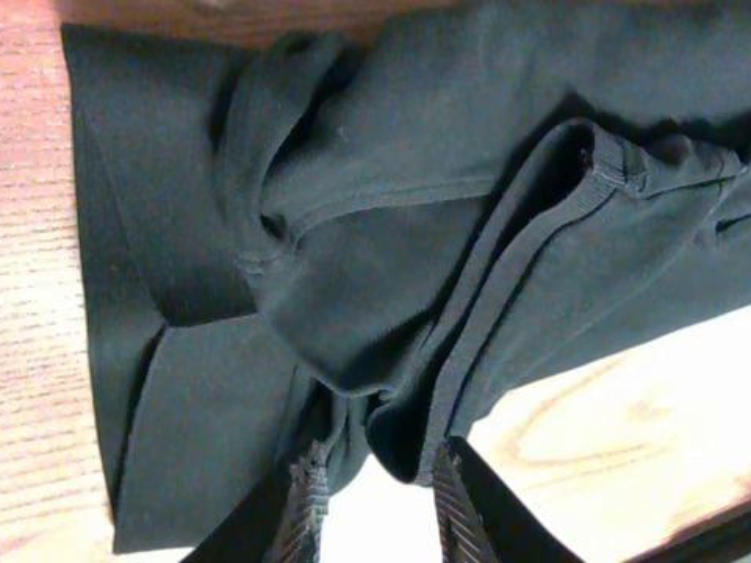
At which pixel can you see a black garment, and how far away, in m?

(393,186), 0.188m

